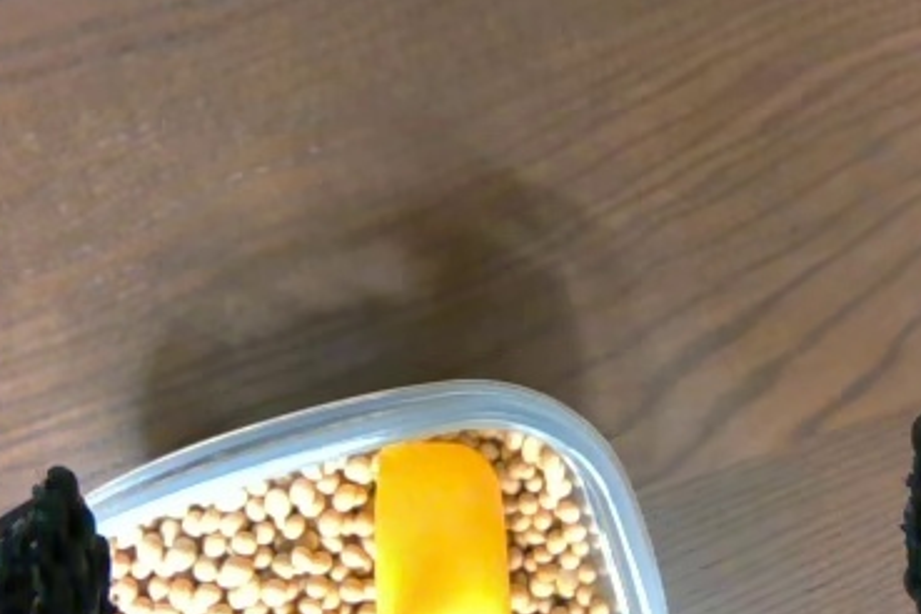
Measured at the fingertips, my distance to the yellow plastic scoop is 10.5 cm.
